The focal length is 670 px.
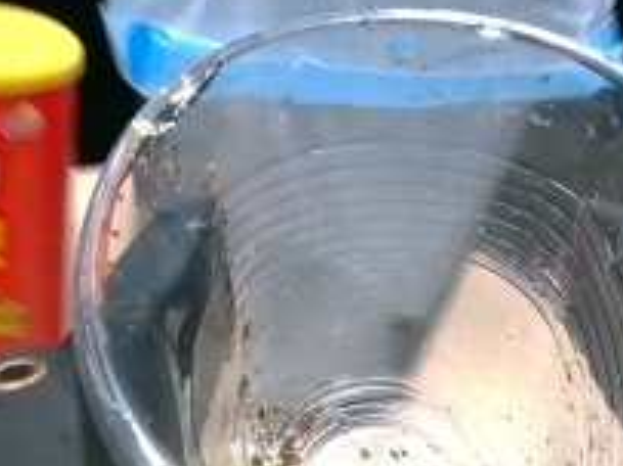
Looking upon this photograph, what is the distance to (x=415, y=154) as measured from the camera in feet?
0.462

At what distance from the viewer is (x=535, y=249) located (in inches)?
5.48

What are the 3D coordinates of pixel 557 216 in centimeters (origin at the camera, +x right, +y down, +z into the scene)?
(4.9, -0.3, 13.0)

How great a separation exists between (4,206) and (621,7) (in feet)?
5.233

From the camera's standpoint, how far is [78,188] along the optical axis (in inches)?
21.74

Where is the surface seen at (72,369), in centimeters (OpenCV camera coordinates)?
(-2.5, 1.4, 7.2)

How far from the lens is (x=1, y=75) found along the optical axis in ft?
0.736

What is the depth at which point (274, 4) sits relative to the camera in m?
0.235

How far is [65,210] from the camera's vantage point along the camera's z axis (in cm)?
27.3

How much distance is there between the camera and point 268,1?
23.5cm

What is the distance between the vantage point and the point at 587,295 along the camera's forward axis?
0.124 m

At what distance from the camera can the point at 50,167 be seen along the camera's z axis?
0.253 metres

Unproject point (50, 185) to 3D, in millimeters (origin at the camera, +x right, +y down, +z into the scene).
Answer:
(-99, -18, 257)
